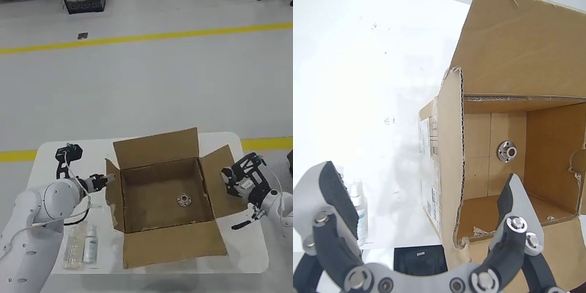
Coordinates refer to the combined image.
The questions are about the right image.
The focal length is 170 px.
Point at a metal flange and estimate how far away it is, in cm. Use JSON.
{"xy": [506, 152], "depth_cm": 44.5}
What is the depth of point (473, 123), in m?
0.437
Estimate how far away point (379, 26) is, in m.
0.339
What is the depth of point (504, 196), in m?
0.112
